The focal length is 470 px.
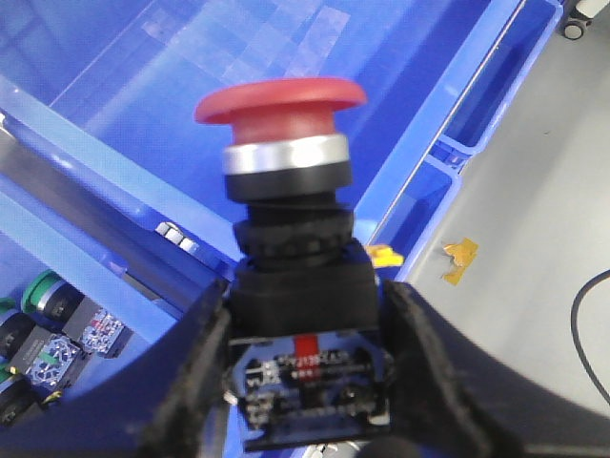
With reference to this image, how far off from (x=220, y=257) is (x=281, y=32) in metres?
0.31

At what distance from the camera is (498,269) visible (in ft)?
3.85

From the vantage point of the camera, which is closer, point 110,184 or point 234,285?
point 234,285

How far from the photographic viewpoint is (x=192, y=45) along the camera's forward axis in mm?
462

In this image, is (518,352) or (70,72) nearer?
(70,72)

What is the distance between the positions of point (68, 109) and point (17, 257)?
0.14 m

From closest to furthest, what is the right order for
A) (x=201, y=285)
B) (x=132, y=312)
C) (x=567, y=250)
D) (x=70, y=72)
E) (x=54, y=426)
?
(x=54, y=426)
(x=132, y=312)
(x=201, y=285)
(x=70, y=72)
(x=567, y=250)

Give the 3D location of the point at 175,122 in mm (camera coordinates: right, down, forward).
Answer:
(-120, -79, 433)

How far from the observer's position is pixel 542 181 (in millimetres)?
1249

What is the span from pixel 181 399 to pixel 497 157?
133.6 cm

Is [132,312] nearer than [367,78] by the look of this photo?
Yes

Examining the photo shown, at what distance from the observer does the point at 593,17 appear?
4.709 feet

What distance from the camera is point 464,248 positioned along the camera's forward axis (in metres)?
1.19

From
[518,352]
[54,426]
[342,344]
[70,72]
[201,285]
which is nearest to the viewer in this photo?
[54,426]

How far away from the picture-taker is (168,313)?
0.726 ft

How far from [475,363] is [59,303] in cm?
34.2

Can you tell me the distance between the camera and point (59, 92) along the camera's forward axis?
1.417ft

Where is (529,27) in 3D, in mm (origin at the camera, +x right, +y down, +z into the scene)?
(498, -402, 1050)

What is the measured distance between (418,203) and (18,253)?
2.501 ft

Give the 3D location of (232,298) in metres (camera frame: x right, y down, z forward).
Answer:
(-0.018, 0.022, 0.112)

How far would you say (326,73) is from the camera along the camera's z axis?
1.518 feet

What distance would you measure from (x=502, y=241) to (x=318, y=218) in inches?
47.27

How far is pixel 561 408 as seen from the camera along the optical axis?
0.07 metres
